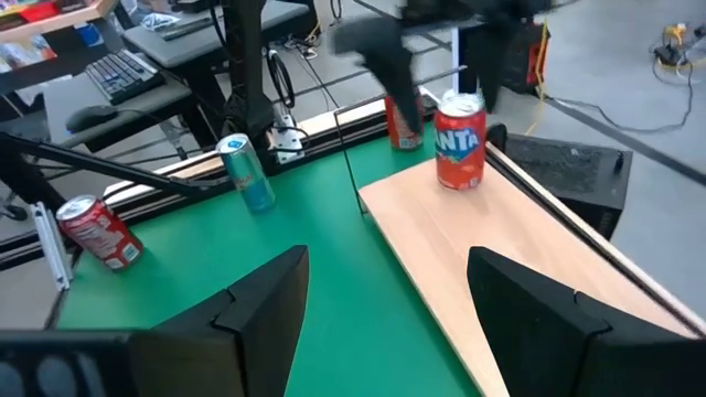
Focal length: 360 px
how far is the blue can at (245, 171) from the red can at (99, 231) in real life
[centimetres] approx 23.4 cm
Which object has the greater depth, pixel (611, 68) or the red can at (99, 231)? The more distant is pixel (611, 68).
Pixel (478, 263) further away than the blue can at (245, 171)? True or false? False.
